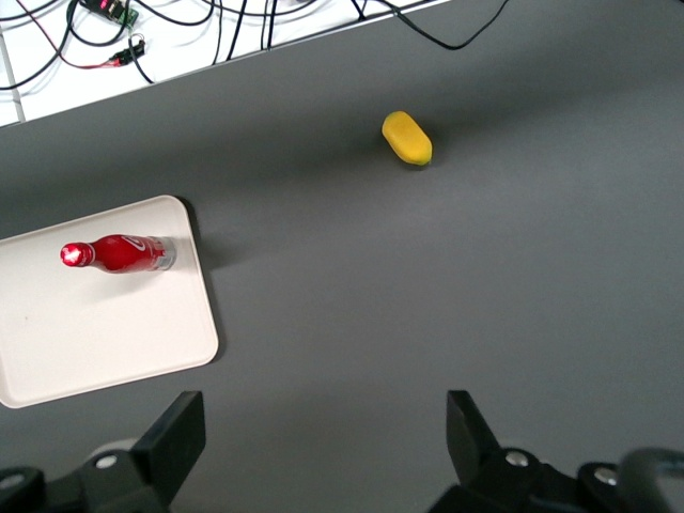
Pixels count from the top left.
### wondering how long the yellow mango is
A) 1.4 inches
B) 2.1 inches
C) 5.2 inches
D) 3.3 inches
D) 3.3 inches

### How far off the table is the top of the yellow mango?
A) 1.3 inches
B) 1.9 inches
B) 1.9 inches

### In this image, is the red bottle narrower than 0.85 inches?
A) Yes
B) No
B) No

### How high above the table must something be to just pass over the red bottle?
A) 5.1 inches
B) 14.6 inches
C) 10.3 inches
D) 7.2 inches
D) 7.2 inches

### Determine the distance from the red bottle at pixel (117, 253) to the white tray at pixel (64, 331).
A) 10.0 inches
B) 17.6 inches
A) 10.0 inches

